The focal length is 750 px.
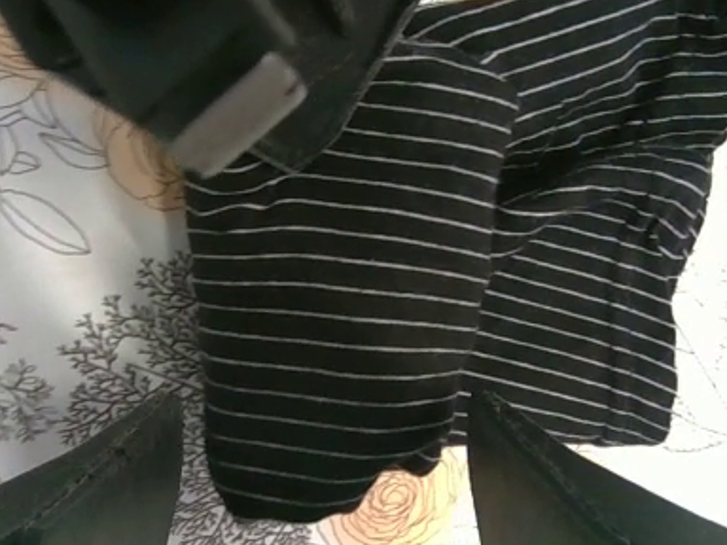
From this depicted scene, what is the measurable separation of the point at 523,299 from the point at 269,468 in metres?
0.070

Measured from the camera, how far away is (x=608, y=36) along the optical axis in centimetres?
16.8

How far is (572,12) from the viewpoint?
164mm

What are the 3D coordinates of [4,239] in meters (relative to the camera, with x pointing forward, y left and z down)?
(0.151, 0.074, -0.007)

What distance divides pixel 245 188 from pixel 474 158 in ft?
0.143

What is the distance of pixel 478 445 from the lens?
0.138 meters

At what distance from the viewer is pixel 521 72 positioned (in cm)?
16.1

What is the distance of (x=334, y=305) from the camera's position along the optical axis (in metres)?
0.137

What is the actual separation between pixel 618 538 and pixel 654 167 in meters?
0.108

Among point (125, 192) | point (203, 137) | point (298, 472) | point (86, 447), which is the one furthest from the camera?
point (125, 192)

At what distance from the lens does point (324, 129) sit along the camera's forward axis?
12.7 centimetres

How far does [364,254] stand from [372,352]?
1.8 cm

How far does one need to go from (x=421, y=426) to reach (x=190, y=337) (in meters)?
0.059

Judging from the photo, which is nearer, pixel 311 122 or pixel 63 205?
pixel 311 122

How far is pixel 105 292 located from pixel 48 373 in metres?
0.022

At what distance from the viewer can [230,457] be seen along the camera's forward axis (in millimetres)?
138

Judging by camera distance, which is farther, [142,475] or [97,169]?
[97,169]

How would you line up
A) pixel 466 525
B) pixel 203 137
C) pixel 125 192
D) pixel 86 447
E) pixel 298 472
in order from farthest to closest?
pixel 466 525
pixel 125 192
pixel 298 472
pixel 86 447
pixel 203 137

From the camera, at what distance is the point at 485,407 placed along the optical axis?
0.443 ft

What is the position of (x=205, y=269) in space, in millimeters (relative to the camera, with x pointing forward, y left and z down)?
(141, 30, 0)

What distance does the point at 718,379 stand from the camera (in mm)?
226

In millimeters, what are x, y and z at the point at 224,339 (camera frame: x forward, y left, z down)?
(140, 26, 13)
